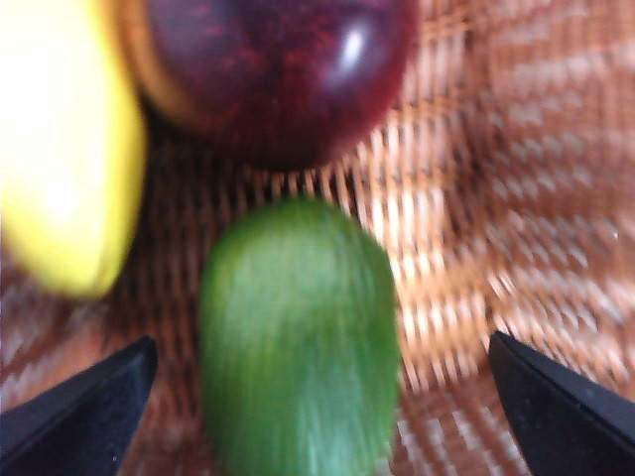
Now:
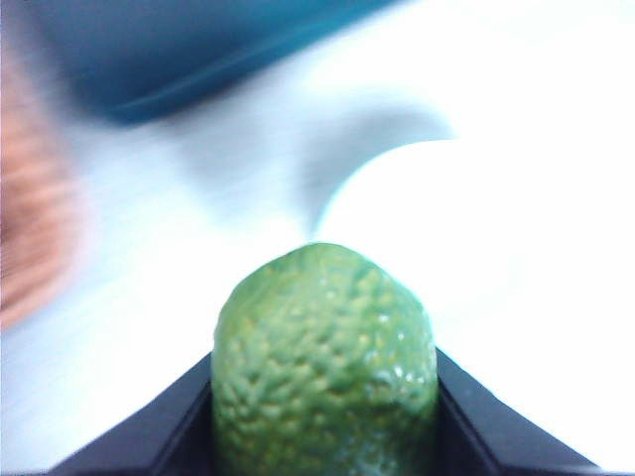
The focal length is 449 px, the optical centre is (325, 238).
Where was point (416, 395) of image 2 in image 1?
moved
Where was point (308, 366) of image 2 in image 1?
moved
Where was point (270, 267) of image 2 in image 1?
moved
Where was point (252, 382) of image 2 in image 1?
moved
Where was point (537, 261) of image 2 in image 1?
out of view
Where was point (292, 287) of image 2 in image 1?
moved
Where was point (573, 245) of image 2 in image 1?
out of view
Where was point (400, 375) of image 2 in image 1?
moved
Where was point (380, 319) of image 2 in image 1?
moved
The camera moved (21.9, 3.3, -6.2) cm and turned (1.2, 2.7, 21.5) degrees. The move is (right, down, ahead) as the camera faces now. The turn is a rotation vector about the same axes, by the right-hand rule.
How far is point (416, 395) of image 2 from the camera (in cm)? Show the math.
In image 1: it moved, so can't triangulate
Depth by eye: about 8.4 cm
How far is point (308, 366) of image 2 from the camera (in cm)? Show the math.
In image 1: it moved, so can't triangulate
Depth by eye: about 8.2 cm
